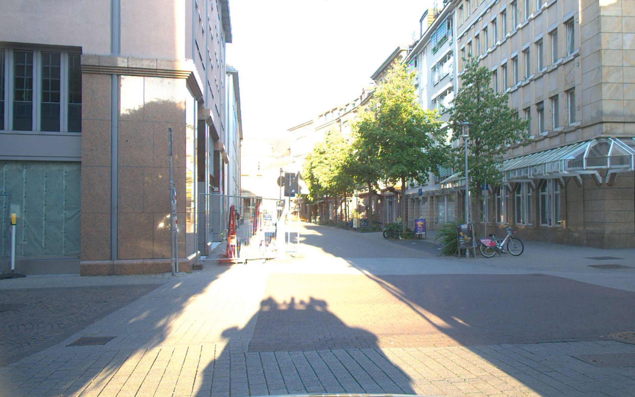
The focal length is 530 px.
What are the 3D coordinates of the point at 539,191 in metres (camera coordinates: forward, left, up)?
(27.44, -11.16, 0.21)

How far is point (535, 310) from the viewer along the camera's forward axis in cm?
856

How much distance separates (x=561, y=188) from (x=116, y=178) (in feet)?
65.2

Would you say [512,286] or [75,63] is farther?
[75,63]

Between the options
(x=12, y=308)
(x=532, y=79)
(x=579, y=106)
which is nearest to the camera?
(x=12, y=308)

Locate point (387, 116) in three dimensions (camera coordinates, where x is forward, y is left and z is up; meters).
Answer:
(35.26, -4.29, 4.94)

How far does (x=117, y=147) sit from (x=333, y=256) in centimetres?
948

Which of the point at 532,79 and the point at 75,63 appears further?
the point at 532,79

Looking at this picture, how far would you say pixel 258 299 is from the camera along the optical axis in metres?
9.99

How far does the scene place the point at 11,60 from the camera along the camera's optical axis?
13730 millimetres

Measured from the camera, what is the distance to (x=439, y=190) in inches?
1777

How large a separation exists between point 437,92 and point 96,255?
36.8 meters

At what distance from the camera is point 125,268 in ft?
45.6

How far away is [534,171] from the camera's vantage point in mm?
24481

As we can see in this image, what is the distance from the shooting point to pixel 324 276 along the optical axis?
1344cm

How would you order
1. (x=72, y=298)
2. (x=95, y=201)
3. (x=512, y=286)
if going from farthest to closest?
(x=95, y=201), (x=512, y=286), (x=72, y=298)

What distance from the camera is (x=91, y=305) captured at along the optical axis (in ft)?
31.7

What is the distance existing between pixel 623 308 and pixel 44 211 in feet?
43.7

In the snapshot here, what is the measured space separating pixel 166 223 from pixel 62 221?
270 centimetres

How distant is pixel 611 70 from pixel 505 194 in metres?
11.1

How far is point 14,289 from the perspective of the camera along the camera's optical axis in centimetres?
1134

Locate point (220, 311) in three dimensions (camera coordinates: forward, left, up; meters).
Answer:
(8.94, 1.72, -1.85)

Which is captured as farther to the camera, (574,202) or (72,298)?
(574,202)
